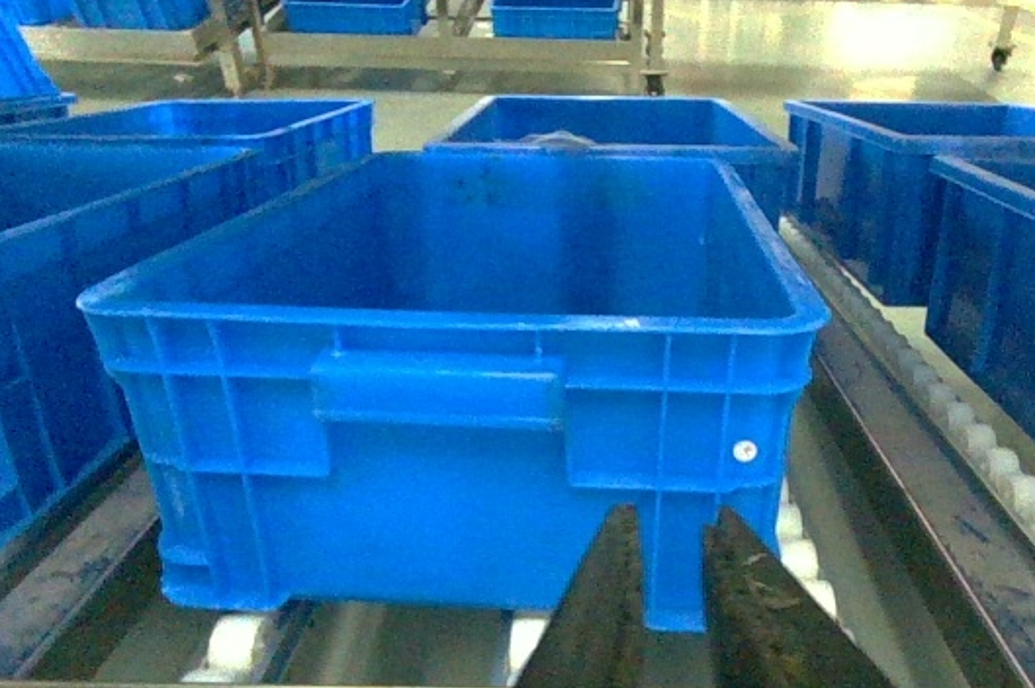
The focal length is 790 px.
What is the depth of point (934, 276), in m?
0.727
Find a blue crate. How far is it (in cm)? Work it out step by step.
Location: (462, 348)
Edges: (107, 370), (799, 397)
Size in pixels = sqrt((799 - 107)^2 + (397 - 370)^2) = 693 px
Real size: about 29.8 cm
Depth = focal length * real size / size in pixels = 790 * 29.8 / 693 = 34.0 cm
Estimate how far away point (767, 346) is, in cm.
31.4
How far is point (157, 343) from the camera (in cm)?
32.6
